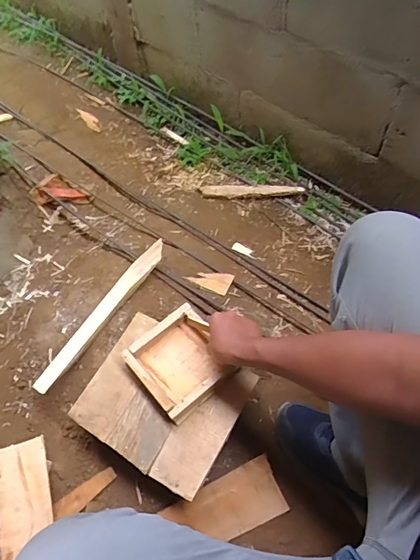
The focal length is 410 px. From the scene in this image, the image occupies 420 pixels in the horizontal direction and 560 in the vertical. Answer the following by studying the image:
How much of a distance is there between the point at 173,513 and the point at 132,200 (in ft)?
2.787

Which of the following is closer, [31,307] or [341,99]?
[341,99]

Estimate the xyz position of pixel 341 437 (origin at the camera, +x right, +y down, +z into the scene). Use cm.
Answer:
(19.5, 23.4, 61.4)

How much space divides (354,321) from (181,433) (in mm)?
376

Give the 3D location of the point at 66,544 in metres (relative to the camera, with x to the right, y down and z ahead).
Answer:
(-0.129, 0.238, 0.372)

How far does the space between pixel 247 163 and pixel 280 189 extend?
155mm

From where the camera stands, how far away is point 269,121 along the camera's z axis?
1101 millimetres

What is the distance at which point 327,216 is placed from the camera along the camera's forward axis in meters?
1.079

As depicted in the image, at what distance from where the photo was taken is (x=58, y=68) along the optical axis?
5.362ft

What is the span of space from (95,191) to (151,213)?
0.209 metres

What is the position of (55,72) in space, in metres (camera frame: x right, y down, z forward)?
(-0.610, -0.820, 1.635)

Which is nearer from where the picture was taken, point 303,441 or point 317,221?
point 303,441

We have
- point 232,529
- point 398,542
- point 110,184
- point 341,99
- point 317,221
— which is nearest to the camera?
point 398,542

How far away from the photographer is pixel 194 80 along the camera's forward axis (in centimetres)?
123.8

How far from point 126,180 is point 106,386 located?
0.724m

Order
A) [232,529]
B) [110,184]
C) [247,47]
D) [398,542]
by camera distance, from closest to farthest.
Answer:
[398,542]
[232,529]
[247,47]
[110,184]

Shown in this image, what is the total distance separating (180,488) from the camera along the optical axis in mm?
668

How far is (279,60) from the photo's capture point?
3.004 ft

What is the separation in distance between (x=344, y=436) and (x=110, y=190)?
968 millimetres

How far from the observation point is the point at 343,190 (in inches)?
41.50

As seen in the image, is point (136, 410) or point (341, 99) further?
point (341, 99)

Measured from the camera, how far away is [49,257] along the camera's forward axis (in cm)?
111.0

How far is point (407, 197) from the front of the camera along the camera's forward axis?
36.44 inches
